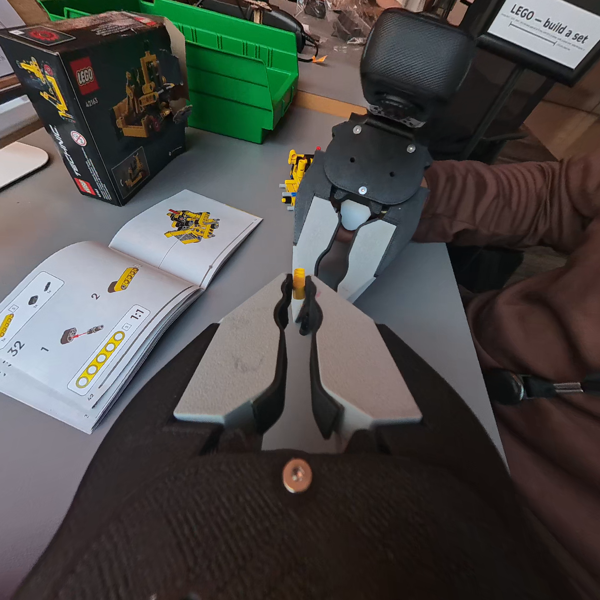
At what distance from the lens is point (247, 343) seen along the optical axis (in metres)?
0.086

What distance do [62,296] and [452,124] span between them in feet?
4.039

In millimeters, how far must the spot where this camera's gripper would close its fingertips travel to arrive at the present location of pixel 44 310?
177

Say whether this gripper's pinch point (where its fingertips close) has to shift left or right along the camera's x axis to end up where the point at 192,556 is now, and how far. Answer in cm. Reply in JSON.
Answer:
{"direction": "left", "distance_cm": 1.7}

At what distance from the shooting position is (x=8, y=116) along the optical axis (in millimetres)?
202

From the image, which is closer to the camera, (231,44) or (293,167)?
(293,167)

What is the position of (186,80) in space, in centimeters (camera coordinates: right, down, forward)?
(-13.9, -26.9, 30.9)

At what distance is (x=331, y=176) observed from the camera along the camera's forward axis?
0.607ft

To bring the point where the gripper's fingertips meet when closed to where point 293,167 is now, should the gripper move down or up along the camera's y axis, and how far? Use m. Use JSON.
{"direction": "up", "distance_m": 0.158}

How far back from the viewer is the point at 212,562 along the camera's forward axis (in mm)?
40

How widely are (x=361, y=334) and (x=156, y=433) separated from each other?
0.067 metres

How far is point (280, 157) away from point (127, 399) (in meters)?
0.368

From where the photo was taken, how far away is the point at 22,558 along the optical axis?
0.392 feet

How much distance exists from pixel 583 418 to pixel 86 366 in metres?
0.353

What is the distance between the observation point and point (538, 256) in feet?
5.296

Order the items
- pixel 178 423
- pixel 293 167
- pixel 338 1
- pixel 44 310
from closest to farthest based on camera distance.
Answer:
1. pixel 178 423
2. pixel 44 310
3. pixel 293 167
4. pixel 338 1

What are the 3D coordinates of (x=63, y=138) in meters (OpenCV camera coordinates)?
(-0.202, -0.138, 0.215)

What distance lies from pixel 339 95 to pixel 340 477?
2.158 feet

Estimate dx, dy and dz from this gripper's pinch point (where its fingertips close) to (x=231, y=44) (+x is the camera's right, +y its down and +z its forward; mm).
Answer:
(-122, -442, 298)

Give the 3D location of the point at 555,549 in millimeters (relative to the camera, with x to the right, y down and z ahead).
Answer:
(189, 185, 186)

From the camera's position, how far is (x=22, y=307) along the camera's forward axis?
0.171 metres

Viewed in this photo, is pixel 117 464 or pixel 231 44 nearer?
pixel 117 464

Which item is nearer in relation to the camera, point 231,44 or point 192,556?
point 192,556

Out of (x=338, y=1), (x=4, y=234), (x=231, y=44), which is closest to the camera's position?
(x=4, y=234)

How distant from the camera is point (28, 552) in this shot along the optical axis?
121 mm

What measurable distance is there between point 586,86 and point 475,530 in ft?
19.664

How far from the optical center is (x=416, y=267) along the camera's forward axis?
11.31 inches
